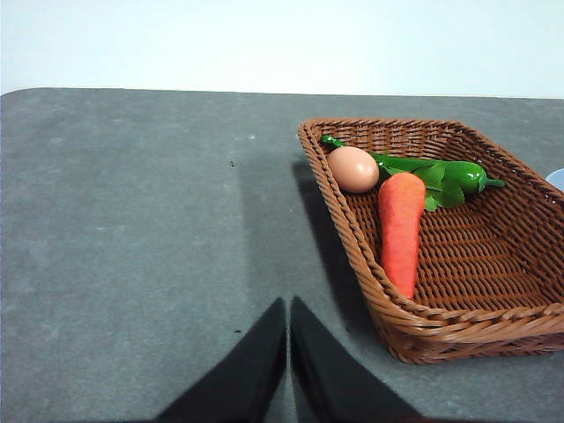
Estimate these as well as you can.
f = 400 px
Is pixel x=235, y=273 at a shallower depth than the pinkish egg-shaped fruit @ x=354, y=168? yes
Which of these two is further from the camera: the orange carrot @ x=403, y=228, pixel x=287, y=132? pixel x=287, y=132
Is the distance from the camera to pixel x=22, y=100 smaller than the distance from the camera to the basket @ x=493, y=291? no
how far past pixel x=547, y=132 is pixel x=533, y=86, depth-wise 15.4 cm
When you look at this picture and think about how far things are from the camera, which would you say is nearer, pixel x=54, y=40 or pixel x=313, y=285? pixel x=313, y=285
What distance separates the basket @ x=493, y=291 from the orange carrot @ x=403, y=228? 8.1 cm
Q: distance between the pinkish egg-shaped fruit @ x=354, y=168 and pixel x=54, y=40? 55.0 cm
